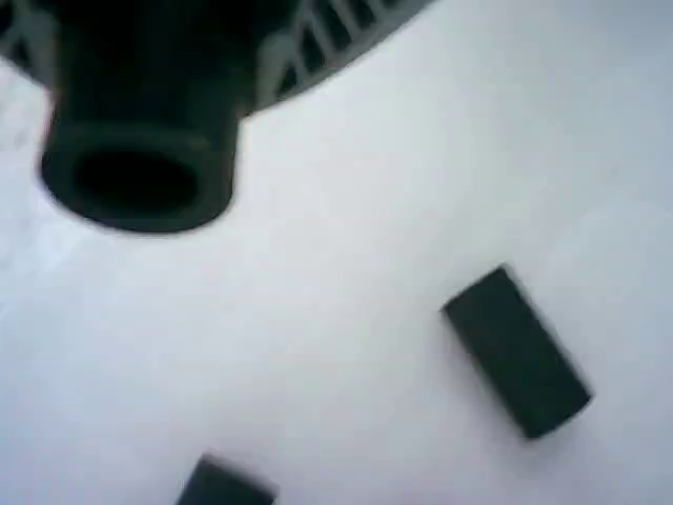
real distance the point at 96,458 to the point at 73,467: 1.3 centimeters.
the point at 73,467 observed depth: 26.0 centimeters.
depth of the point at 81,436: 26.2 centimeters.
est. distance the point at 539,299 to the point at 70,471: 27.8 centimeters.
